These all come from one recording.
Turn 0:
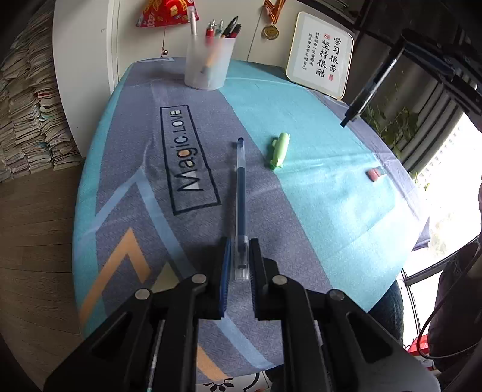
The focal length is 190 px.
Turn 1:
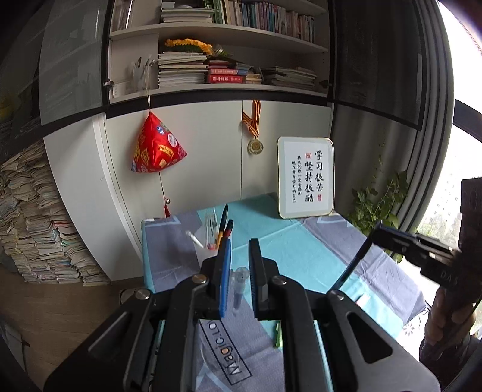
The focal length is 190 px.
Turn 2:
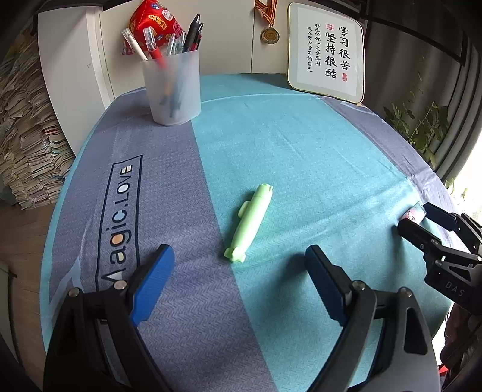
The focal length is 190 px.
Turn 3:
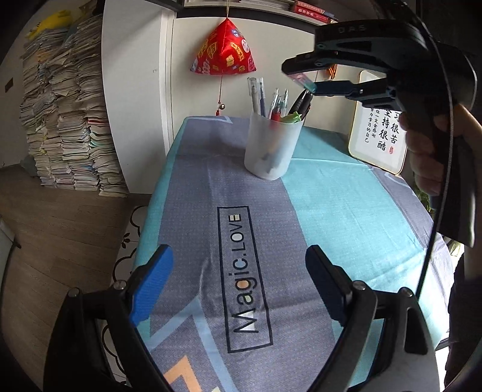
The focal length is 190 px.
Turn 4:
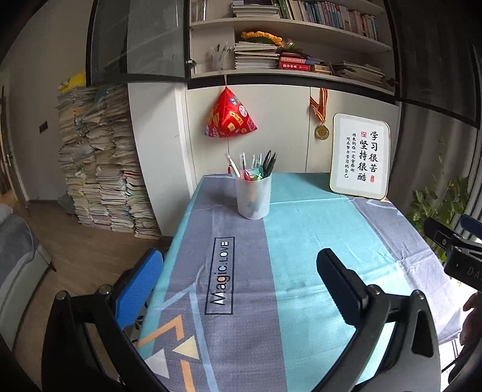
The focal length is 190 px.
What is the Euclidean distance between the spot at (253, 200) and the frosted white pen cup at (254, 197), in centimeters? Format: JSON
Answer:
{"value_cm": 0.6}
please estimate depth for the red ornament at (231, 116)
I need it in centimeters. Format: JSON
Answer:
{"value_cm": 57.8}
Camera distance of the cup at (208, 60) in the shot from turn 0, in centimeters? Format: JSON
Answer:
{"value_cm": 22.2}
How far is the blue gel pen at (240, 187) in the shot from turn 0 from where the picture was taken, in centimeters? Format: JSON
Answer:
{"value_cm": 15.6}
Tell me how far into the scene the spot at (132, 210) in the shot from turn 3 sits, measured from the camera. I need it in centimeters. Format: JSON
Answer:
{"value_cm": 81.5}
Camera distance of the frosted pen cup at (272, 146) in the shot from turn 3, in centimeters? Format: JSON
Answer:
{"value_cm": 23.8}
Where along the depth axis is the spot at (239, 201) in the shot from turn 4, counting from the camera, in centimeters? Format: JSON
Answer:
{"value_cm": 40.0}
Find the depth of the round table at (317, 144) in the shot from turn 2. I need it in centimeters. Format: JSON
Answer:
{"value_cm": 20.4}
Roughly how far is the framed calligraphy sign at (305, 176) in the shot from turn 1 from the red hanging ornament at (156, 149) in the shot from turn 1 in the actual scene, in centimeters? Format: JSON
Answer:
{"value_cm": 43.6}
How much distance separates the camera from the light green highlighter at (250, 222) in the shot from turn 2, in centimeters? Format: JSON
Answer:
{"value_cm": 12.0}
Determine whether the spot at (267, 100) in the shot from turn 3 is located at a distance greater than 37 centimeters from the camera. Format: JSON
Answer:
{"value": true}
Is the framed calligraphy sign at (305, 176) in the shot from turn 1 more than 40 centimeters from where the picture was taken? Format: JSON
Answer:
{"value": true}
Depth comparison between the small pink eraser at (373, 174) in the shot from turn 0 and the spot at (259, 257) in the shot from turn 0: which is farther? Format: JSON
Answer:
{"value": "small pink eraser at (373, 174) in the shot from turn 0"}
